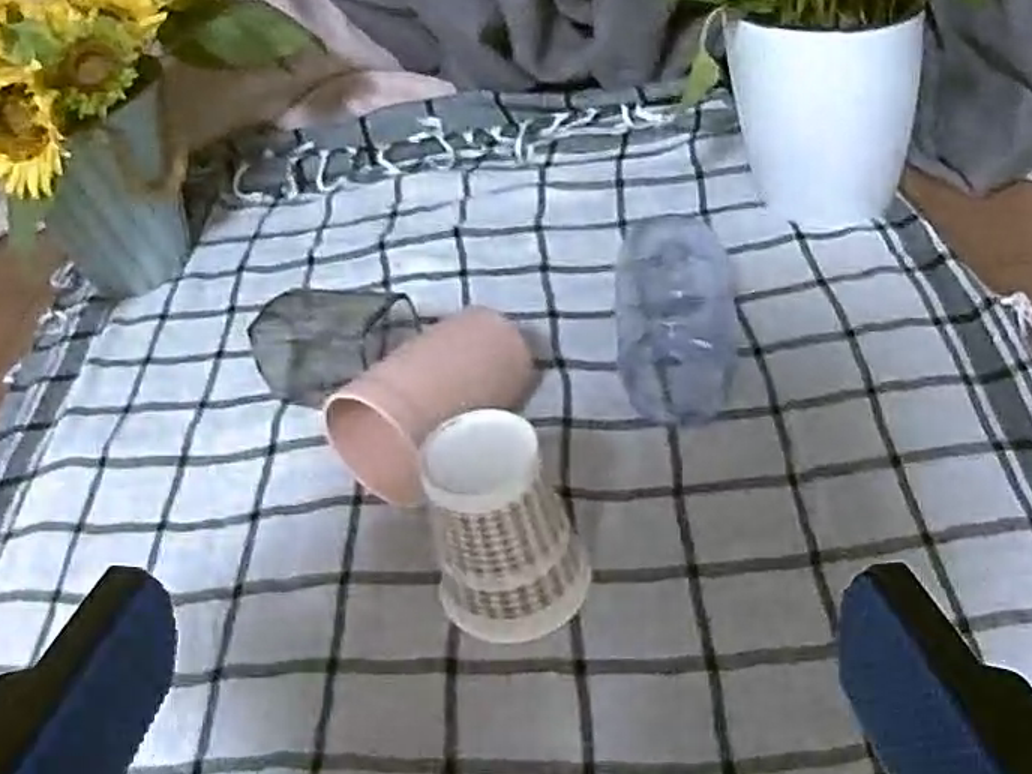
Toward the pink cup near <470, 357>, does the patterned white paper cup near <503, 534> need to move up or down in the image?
up
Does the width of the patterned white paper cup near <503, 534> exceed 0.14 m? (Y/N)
N
